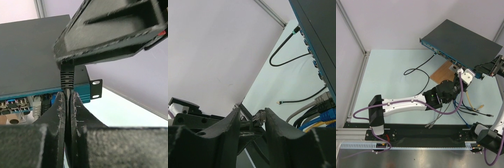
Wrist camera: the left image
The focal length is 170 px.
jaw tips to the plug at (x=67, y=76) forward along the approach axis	0.019 metres
